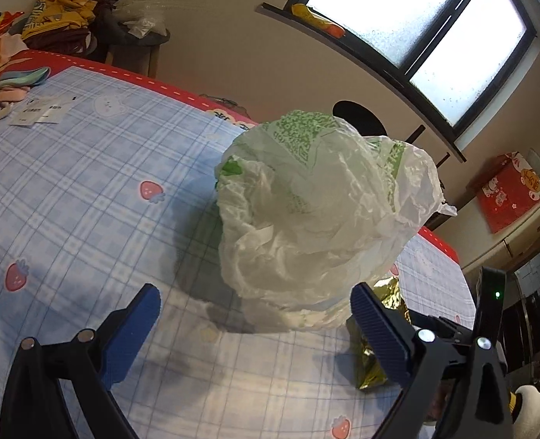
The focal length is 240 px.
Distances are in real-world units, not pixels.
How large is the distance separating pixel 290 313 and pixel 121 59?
3.649ft

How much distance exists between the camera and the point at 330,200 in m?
0.141

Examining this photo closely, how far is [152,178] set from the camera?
0.224m

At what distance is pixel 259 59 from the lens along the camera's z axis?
0.873 meters

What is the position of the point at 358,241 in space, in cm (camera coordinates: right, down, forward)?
(5.6, 1.3, 14.3)

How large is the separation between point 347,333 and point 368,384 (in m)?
0.064

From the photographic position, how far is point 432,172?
15.5 cm

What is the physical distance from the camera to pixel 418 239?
0.447 meters

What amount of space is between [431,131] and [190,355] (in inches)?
60.34

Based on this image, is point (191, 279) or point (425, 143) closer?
point (191, 279)

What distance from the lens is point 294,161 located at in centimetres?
15.7

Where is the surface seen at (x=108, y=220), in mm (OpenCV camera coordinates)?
(-142, 0, 176)

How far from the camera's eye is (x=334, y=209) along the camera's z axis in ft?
0.463

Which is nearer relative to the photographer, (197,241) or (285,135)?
(285,135)

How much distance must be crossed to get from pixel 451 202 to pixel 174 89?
6.629ft

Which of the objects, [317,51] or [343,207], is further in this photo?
[317,51]

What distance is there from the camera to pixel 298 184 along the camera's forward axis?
0.502ft

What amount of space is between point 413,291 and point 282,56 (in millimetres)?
992

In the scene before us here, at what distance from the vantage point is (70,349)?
0.047 meters

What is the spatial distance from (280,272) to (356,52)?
3.615 ft

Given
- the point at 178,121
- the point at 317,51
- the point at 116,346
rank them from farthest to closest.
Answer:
1. the point at 317,51
2. the point at 178,121
3. the point at 116,346

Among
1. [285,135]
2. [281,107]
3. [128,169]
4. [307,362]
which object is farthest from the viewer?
[281,107]

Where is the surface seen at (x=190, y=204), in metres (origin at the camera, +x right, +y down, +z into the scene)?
(-0.079, -0.015, 0.230)
